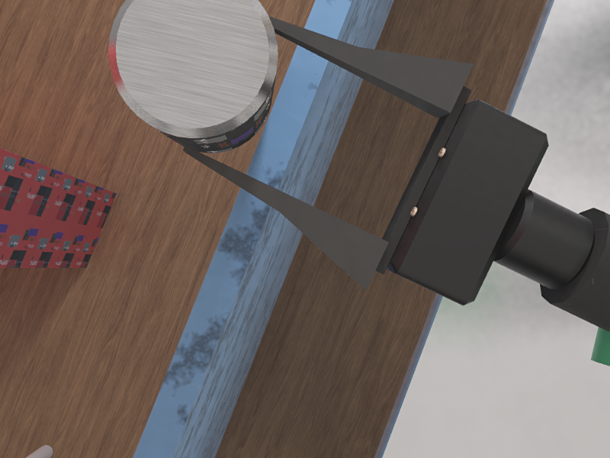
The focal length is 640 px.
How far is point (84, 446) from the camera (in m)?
1.317
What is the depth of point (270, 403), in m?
1.322
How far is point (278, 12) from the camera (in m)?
1.370
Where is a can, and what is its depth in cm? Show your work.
Location: (196, 68)
Endpoints: (112, 76), (275, 76)
Apparent span = 275 − 112 = 163 px
Physical span ≈ 7.1 cm
Distance from the camera = focal length × physical span / apparent span = 640 × 7.1 / 163 = 27.9 cm
